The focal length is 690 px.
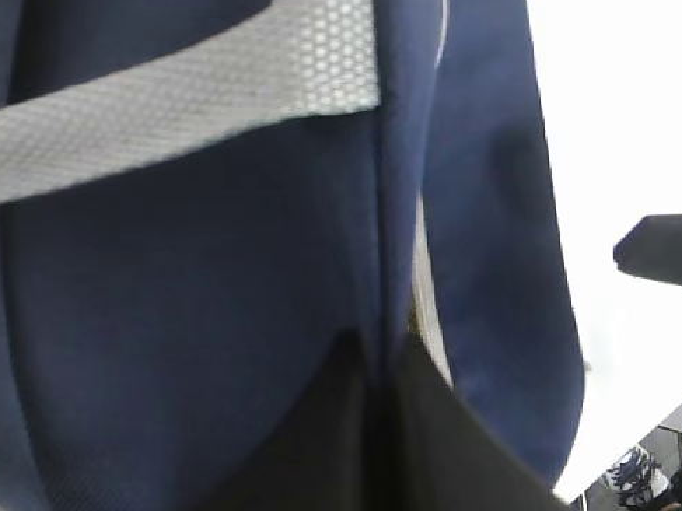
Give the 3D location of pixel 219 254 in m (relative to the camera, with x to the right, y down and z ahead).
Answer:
(-0.022, 0.000, 0.128)

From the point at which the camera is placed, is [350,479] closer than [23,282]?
Yes

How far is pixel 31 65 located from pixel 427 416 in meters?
0.096

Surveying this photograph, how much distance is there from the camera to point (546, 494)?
0.237ft

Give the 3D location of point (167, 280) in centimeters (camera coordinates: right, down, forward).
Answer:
(-3.2, 0.5, 12.9)

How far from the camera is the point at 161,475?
134 mm

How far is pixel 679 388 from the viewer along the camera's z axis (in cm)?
67.5

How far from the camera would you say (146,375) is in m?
0.132

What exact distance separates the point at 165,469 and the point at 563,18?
1.525ft

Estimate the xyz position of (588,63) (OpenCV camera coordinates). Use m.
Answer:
(0.192, -0.149, 0.522)

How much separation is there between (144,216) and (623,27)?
532mm

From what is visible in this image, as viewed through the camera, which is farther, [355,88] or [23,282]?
[23,282]

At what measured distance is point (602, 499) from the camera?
114.7 cm

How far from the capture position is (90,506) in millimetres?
133

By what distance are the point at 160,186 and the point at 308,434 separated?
0.059 meters

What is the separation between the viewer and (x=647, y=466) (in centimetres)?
114.4

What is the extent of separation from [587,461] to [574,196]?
0.728ft

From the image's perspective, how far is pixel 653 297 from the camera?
0.623 m

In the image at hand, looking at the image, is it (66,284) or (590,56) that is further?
(590,56)

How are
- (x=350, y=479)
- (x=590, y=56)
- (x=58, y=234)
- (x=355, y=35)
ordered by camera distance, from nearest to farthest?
(x=350, y=479), (x=355, y=35), (x=58, y=234), (x=590, y=56)

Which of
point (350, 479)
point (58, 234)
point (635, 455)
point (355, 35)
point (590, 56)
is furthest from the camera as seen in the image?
point (635, 455)

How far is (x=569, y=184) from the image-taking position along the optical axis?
0.520 metres
